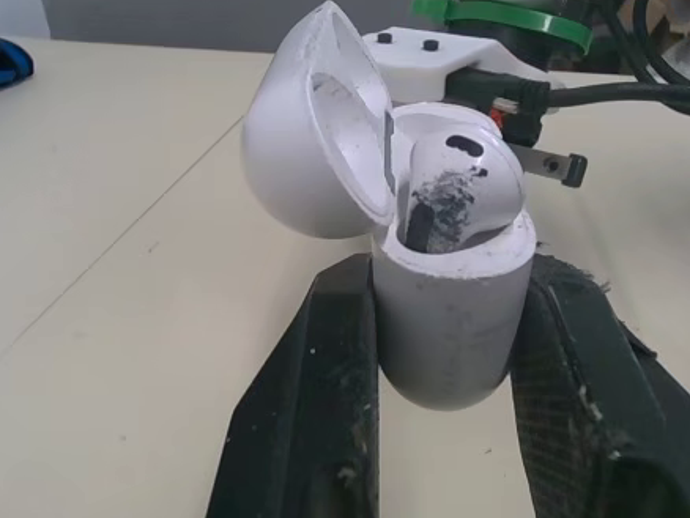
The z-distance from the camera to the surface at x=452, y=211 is 2.8 in.
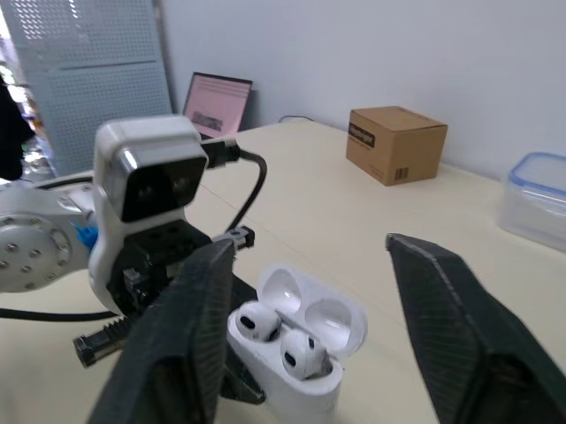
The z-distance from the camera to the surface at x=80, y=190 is 9.5 in.
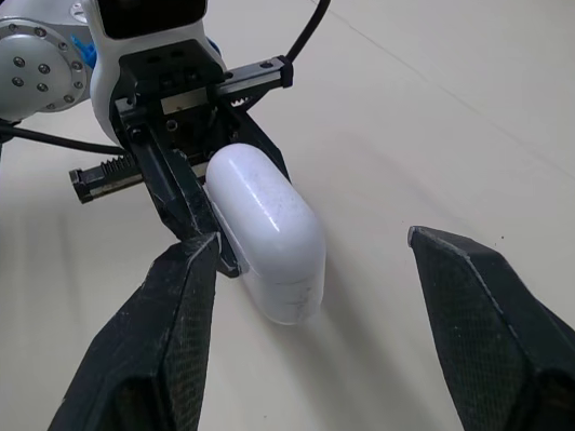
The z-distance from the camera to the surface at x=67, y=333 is 10.4 in.
